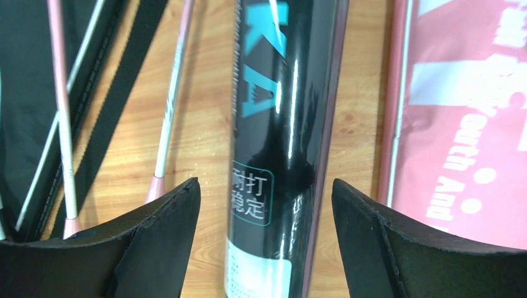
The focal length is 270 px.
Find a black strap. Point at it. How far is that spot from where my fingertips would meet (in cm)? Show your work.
Where the fingertips would meet: at (266, 183), depth ≈ 14.9 cm
Black strap: at (140, 45), depth ≈ 21.6 cm
Forward = object depth − fingertip depth = 21.6 − 14.9 = 6.7 cm
Right of the fingertips ≈ -10.3 cm
Down from the fingertips ≈ -10.4 cm
Distance = √(forward² + right² + down²) = √(6.7² + (-10.3)² + (-10.4)²) = 16.1 cm
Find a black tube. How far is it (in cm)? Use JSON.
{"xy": [289, 31], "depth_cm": 11.3}
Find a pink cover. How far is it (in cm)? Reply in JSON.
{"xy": [458, 162], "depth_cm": 18.5}
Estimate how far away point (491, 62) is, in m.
0.17
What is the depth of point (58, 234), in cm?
25.9
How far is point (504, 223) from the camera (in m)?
0.19
